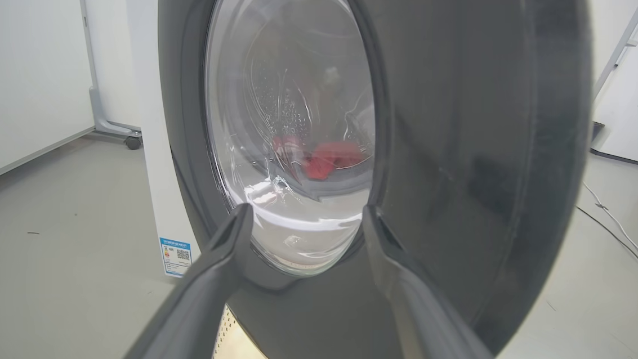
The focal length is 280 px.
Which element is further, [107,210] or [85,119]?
[85,119]

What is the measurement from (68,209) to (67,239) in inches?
5.84

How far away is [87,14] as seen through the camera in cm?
92.8

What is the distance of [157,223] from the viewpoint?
0.539 m

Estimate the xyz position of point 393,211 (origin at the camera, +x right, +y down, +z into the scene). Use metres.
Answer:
(0.039, 0.017, 0.142)

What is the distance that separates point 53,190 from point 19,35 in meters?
0.469

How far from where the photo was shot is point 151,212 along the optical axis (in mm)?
832

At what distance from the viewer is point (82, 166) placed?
98.2cm

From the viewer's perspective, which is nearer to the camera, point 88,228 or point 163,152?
point 163,152

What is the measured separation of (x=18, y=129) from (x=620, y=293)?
2.044 metres

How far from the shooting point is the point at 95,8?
3.012 feet

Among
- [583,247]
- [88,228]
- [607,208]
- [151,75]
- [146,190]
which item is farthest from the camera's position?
[607,208]

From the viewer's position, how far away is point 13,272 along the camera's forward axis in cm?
56.4

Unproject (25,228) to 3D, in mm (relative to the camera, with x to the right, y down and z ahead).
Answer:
(-786, 129, 684)

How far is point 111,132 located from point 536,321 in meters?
1.657

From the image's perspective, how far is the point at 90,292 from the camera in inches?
22.26

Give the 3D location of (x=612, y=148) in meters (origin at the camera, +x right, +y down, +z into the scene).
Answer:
(2.790, -0.302, 2.532)

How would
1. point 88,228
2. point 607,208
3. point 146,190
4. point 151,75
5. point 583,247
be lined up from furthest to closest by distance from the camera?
point 607,208, point 583,247, point 146,190, point 88,228, point 151,75

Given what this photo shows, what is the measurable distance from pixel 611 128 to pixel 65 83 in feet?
12.910

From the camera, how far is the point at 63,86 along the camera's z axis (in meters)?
0.915

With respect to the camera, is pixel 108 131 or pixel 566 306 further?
pixel 108 131

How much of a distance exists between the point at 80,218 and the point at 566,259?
1643 mm

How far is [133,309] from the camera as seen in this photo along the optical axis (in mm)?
555
